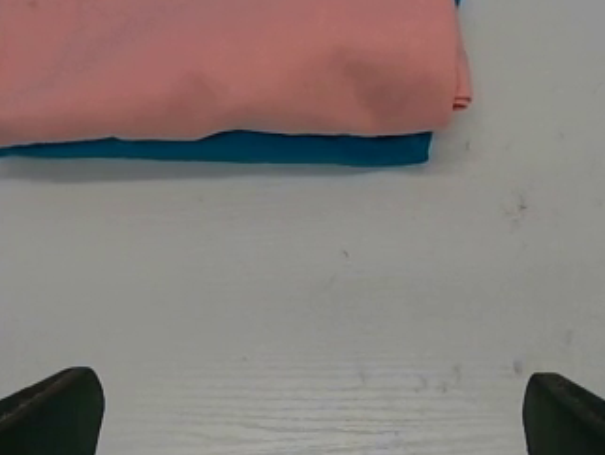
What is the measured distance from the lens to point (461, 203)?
38.3 centimetres

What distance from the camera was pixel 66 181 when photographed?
15.83 inches

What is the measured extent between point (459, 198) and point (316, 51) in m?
0.110

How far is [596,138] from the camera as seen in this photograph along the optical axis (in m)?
0.393

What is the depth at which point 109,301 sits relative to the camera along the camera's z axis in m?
0.374

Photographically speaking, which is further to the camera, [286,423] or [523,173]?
[523,173]

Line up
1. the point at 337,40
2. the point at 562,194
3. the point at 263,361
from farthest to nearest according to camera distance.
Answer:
the point at 562,194, the point at 263,361, the point at 337,40

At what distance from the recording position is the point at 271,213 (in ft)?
1.272

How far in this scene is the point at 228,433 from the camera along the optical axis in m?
0.345

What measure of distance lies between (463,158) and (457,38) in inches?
3.08

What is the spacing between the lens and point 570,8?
0.425 metres

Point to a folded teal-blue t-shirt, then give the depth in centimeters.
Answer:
(217, 147), 38.1 centimeters

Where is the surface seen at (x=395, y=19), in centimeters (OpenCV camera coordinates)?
(4.1, -9.1, 33.3)

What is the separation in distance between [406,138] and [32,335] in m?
0.213

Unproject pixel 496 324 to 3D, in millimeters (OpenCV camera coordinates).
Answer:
(97, 48, 357)

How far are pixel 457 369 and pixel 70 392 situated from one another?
24.8 cm

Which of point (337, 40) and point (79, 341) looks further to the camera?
point (79, 341)

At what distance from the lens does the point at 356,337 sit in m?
0.359
